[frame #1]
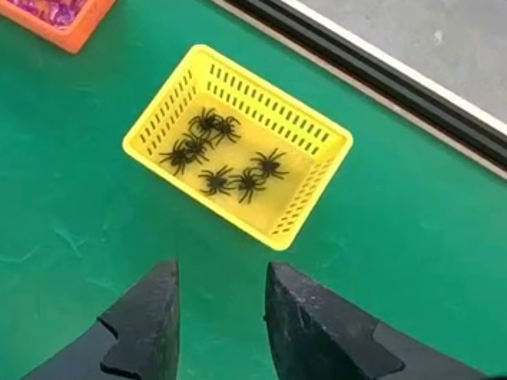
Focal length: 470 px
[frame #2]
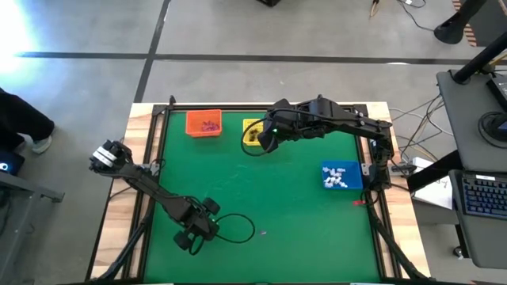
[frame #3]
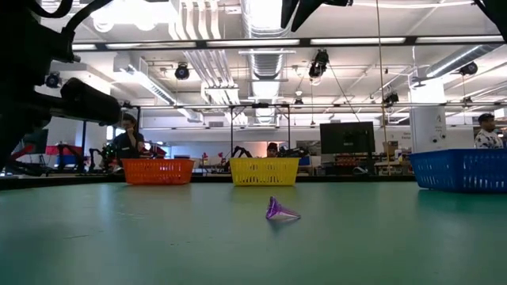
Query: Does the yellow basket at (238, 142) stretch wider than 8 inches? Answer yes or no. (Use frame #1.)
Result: No
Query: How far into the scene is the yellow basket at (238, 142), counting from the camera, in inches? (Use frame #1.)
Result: About 16.7 inches
